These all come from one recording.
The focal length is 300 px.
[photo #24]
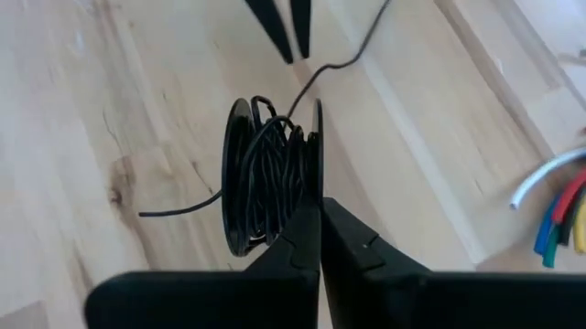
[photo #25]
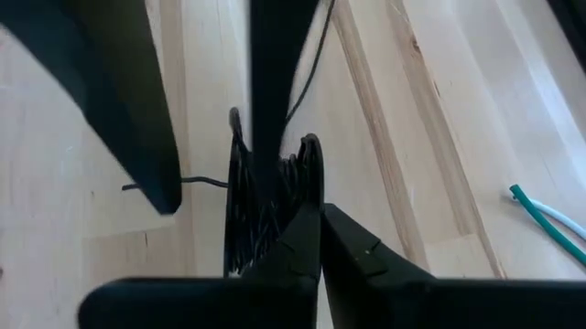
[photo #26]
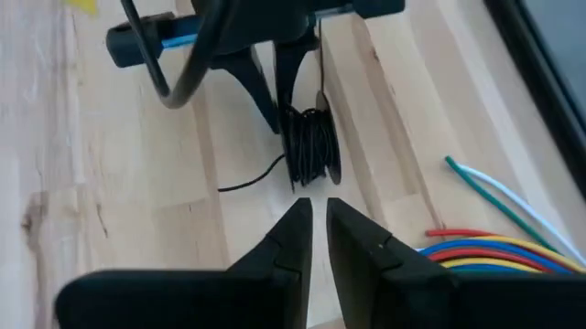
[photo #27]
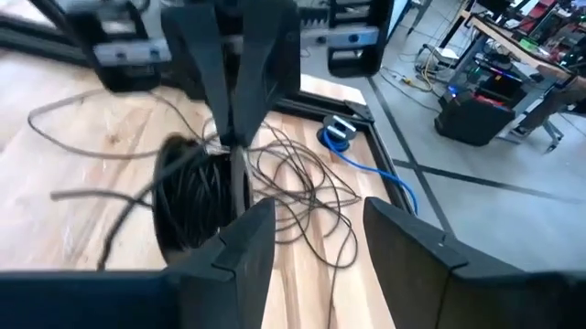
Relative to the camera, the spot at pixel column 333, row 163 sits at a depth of 0.52 m.
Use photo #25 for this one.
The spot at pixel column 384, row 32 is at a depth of 0.21 m.
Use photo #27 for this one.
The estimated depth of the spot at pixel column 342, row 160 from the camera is 0.54 m.
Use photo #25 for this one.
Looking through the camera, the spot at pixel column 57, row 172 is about 0.15 m away.
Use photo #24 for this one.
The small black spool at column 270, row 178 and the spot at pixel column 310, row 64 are 0.10 m apart.
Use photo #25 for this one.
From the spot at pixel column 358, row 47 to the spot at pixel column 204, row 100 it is 0.11 m.
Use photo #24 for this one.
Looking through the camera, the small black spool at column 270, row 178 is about 0.12 m away.
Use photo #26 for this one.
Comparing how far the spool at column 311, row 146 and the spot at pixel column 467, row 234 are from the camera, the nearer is the spool at column 311, row 146.
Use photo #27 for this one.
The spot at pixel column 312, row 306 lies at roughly 0.33 m from the camera.
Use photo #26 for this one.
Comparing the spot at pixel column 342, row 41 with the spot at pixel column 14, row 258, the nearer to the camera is the spot at pixel column 14, row 258.
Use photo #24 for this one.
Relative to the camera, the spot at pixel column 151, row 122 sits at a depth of 0.18 m.
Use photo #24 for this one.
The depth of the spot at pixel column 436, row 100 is 0.19 m.
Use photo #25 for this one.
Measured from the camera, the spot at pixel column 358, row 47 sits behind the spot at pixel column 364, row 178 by 0.03 m.
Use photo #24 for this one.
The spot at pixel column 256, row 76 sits 0.19 m from the camera.
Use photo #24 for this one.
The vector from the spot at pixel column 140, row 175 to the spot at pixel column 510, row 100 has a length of 0.24 m.
